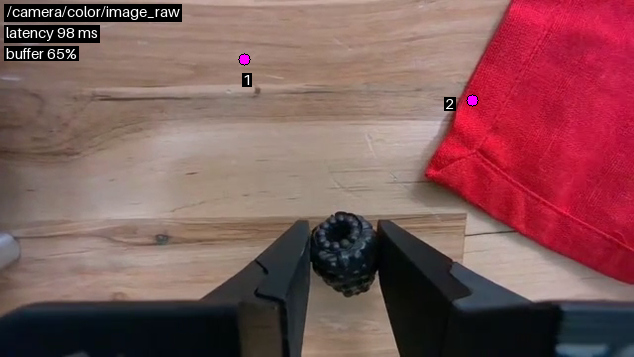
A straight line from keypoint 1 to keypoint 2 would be 0.074m long.
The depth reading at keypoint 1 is 0.101m.
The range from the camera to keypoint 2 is 0.102m.
